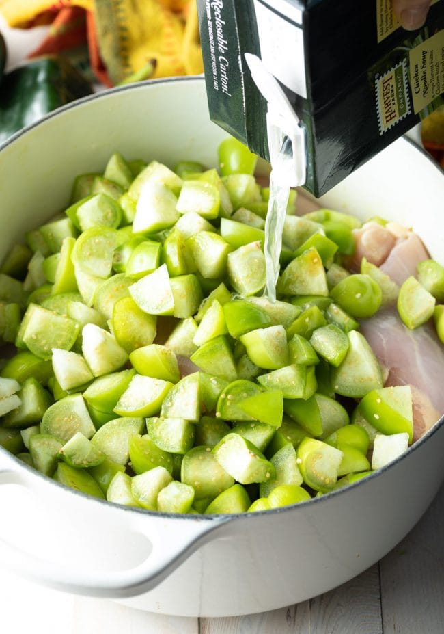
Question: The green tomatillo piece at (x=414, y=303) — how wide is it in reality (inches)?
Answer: 1.0 inches

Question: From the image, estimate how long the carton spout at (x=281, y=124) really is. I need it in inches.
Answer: 2.2 inches

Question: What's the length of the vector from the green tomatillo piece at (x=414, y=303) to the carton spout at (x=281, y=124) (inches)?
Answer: 5.4 inches

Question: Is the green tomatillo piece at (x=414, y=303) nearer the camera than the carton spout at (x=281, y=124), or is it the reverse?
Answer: The carton spout

